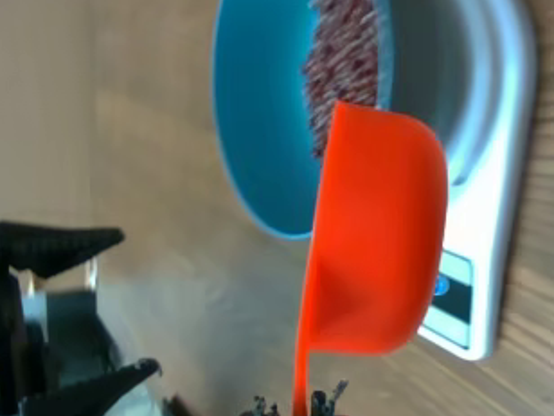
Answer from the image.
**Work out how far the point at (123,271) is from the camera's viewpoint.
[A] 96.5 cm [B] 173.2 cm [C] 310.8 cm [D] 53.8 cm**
[A] 96.5 cm

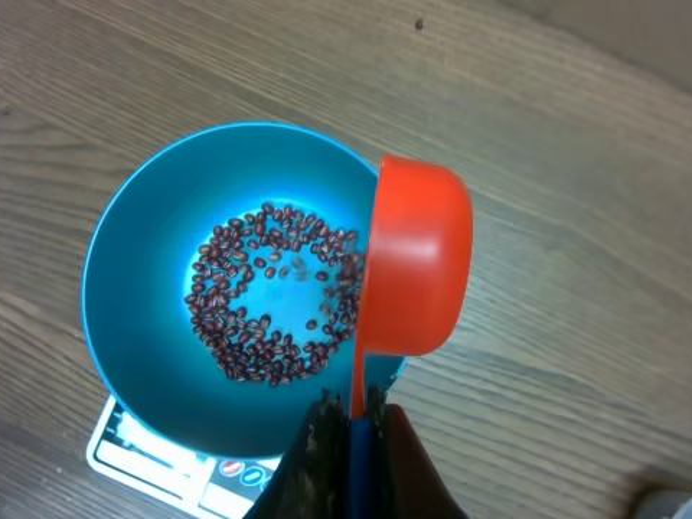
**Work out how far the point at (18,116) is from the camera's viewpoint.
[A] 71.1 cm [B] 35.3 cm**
[B] 35.3 cm

